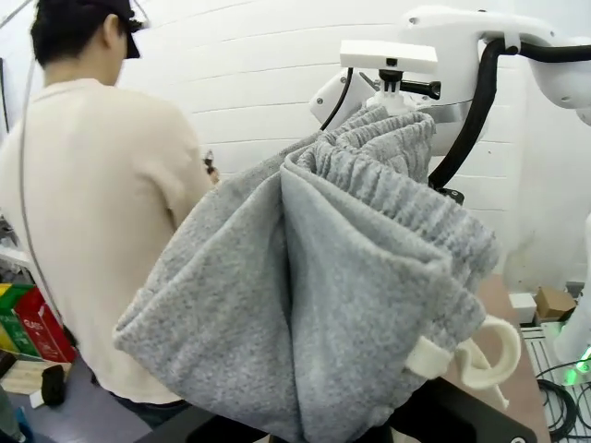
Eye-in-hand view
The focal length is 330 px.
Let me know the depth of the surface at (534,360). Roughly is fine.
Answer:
around 0.6 m
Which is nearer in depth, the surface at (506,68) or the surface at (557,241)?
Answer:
the surface at (506,68)
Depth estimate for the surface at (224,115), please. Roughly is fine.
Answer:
around 1.8 m
